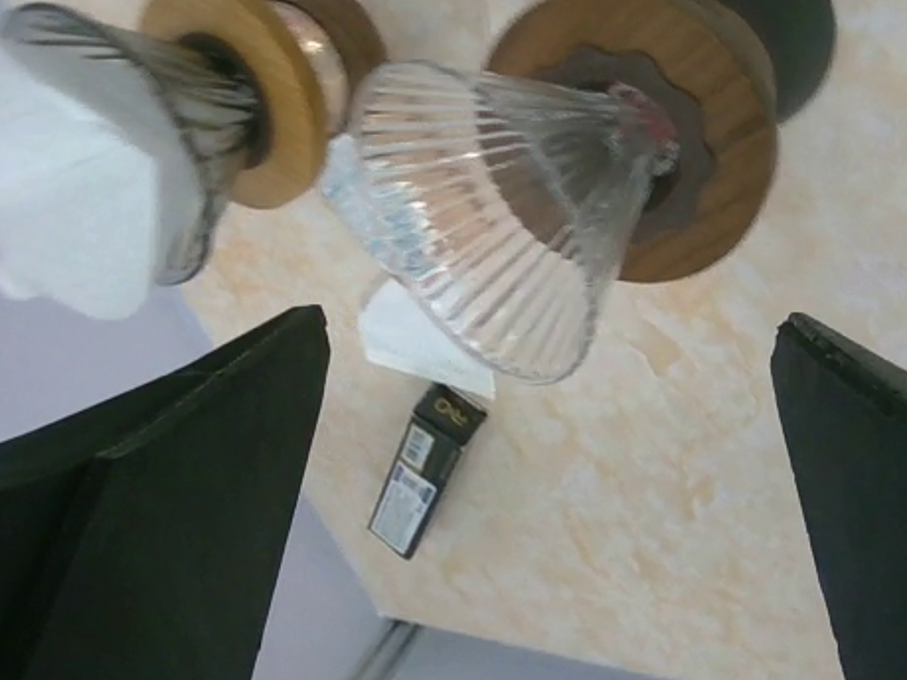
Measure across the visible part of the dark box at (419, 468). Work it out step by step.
Actual size ≈ 4.3 cm
Edges: (396, 456), (445, 482)
Size in pixels = √((445 − 396)² + (482 − 456)²) = 55 px
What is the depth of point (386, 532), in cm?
65.4
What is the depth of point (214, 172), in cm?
26.9
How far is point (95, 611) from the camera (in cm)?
7.6
